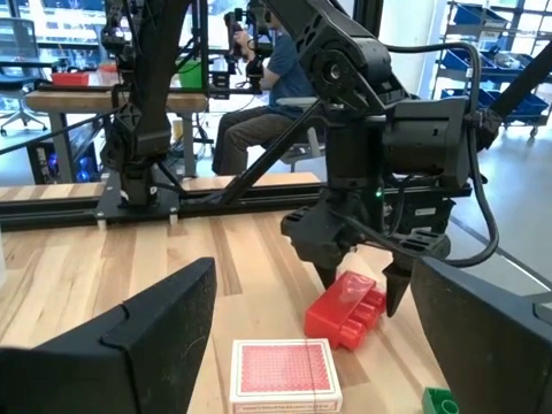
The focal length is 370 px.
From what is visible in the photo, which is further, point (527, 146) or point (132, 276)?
point (527, 146)

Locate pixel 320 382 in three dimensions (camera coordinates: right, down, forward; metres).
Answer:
(0.037, 0.148, 0.310)

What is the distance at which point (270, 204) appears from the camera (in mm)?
650

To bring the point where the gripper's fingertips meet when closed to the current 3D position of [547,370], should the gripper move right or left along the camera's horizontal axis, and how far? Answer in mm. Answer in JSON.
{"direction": "right", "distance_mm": 31}

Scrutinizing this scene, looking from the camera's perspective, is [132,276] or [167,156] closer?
[132,276]

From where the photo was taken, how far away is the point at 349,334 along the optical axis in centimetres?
36.3

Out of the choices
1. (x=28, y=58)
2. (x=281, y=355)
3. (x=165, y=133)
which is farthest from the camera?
(x=28, y=58)

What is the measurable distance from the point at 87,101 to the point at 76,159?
0.399 m

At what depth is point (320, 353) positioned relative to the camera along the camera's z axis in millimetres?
337

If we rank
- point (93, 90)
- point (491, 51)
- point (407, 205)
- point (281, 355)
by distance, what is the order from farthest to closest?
1. point (491, 51)
2. point (93, 90)
3. point (407, 205)
4. point (281, 355)

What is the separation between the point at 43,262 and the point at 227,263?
0.238 meters

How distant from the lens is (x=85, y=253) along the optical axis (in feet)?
1.679

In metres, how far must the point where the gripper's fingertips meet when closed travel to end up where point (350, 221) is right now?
0.236

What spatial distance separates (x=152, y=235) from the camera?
0.563 metres

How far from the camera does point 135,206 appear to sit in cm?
59.8

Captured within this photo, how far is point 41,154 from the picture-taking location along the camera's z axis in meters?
2.198

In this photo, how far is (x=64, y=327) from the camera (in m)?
0.387

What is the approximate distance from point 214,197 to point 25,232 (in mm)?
284

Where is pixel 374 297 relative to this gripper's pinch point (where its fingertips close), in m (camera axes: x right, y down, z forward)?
(0.095, 0.079, 0.298)

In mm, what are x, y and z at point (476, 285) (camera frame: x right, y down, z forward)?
(46, 18, 83)

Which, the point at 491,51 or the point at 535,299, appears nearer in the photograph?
the point at 535,299

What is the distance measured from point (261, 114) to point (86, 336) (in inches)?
89.46

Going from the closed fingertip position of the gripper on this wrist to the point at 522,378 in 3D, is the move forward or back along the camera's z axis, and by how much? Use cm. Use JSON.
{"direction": "back", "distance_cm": 4.6}

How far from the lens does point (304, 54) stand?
1.075 ft

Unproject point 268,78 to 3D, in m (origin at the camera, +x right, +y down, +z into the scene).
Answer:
(-0.036, -0.630, 1.836)

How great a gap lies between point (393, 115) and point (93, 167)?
2443 millimetres

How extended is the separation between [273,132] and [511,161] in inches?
115.49
